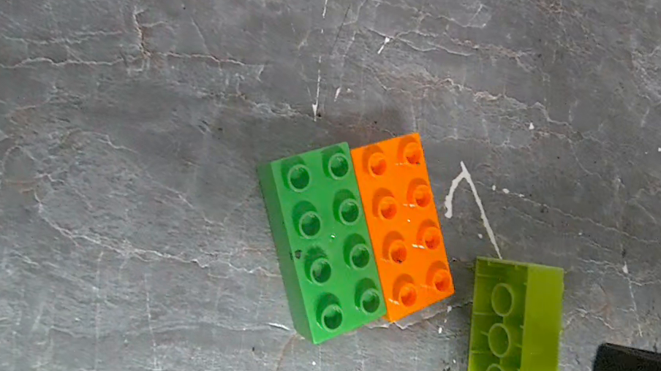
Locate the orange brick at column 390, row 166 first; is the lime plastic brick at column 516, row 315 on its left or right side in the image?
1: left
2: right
2
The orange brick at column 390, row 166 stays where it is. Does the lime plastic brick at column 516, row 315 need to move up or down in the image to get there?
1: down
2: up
2
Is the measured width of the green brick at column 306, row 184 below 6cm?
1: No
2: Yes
2
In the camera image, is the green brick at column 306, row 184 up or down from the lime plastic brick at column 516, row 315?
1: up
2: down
1
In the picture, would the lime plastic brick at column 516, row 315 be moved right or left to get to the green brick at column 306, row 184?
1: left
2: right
1
